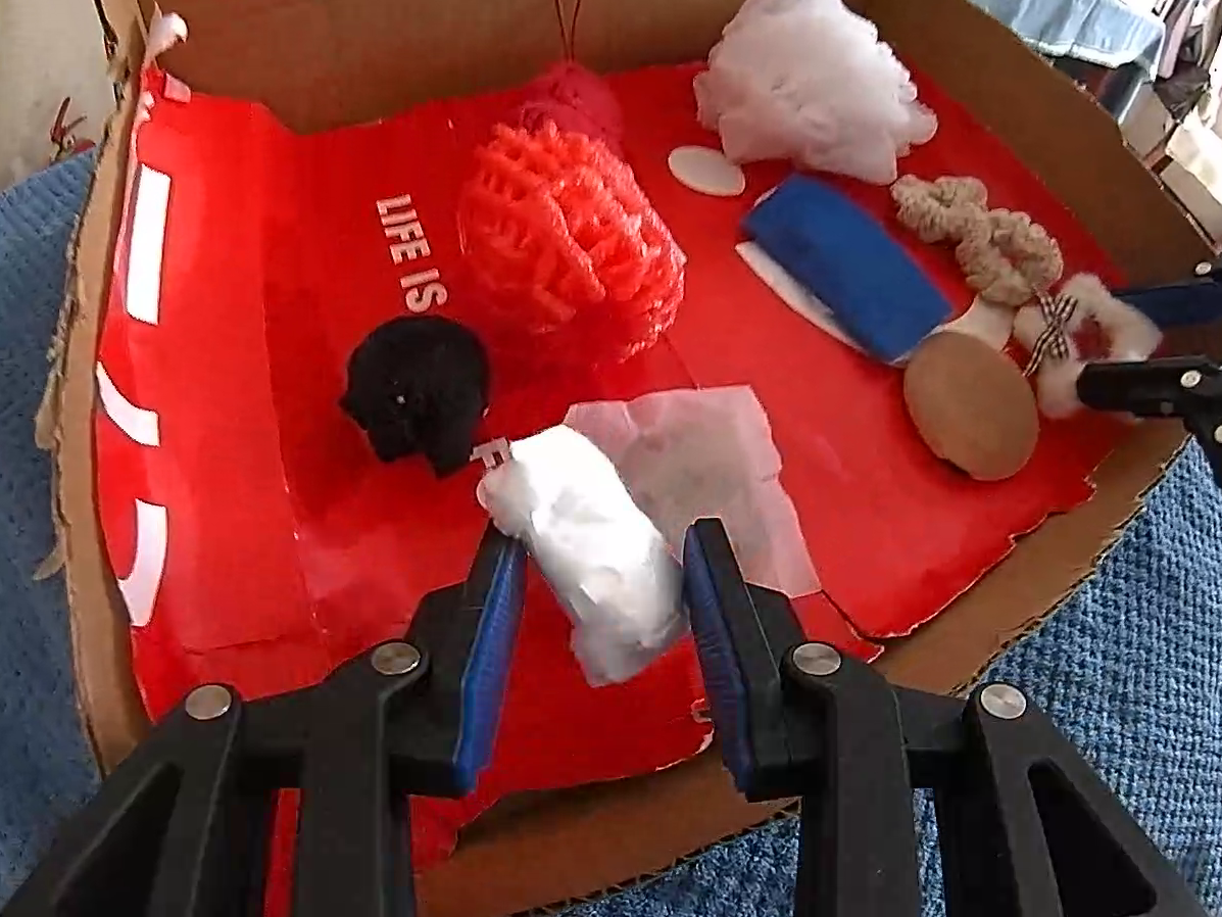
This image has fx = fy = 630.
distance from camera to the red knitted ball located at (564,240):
12.8 cm
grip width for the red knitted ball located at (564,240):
4.3 cm
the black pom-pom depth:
13.4 cm
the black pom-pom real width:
3.3 cm
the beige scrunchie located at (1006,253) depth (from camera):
21.0 cm
